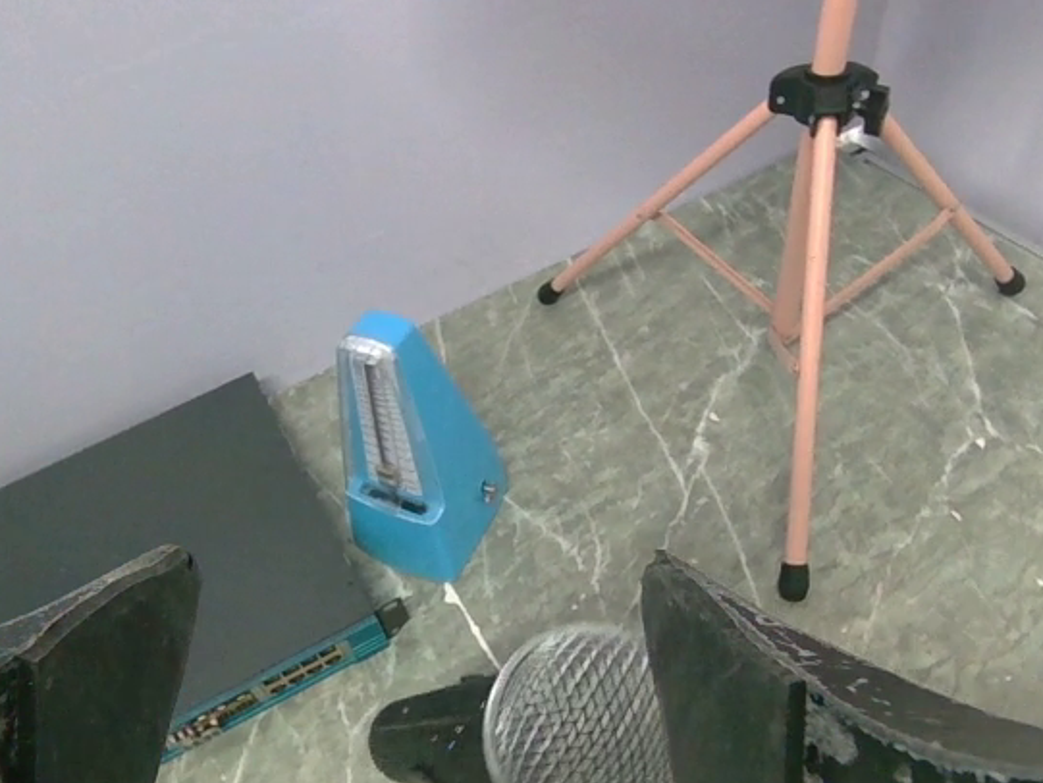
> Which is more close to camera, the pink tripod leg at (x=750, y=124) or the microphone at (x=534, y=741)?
That's the microphone.
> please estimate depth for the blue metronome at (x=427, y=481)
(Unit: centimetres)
Around 58.0 centimetres.
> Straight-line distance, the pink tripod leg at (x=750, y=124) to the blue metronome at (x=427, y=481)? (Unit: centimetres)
They're about 32.5 centimetres apart.
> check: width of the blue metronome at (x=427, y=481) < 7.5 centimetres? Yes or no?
no
